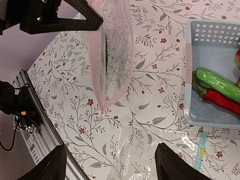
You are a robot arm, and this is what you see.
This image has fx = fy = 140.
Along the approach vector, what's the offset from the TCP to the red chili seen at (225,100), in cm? 11.0
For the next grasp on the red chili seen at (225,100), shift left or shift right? right
